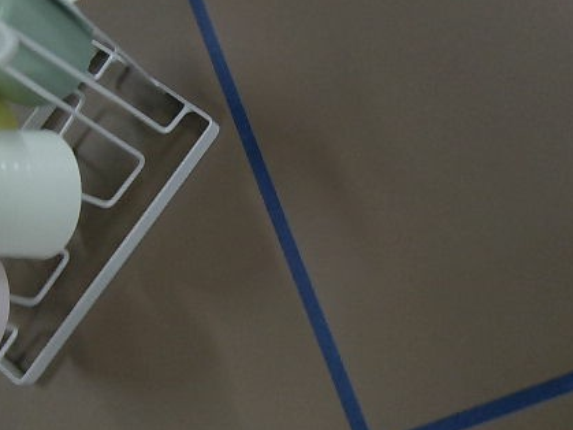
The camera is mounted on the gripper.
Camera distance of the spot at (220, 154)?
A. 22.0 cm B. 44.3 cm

B

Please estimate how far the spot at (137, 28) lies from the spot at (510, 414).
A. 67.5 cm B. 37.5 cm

B

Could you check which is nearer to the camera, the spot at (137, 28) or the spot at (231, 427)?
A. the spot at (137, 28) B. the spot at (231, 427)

B

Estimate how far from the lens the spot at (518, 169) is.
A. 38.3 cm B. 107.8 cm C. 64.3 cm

A

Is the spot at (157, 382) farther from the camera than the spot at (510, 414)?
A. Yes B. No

A

